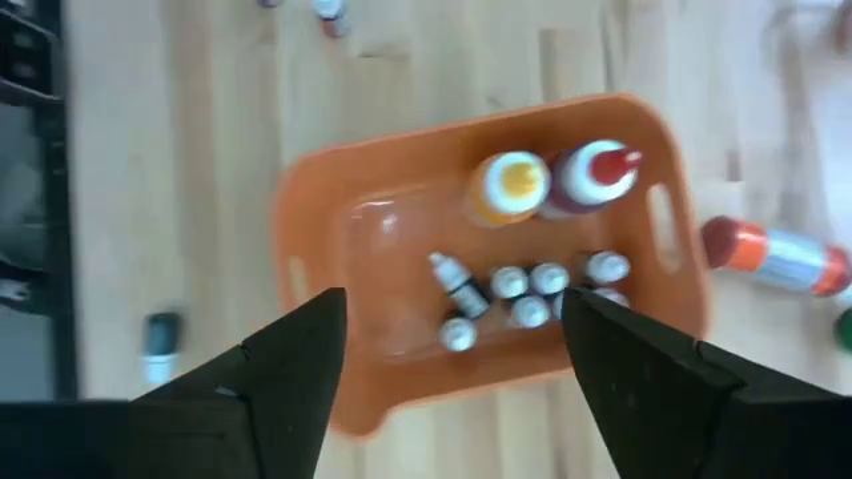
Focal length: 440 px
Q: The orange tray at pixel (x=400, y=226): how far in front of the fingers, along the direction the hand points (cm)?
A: ~17.5 cm
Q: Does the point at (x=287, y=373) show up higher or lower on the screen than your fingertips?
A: lower
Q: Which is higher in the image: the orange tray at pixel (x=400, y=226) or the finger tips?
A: the orange tray at pixel (x=400, y=226)
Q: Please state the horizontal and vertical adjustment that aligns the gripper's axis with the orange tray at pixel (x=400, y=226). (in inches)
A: 1.1 in to the left, 1.5 in down
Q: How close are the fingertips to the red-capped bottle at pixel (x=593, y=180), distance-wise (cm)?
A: ~11.2 cm
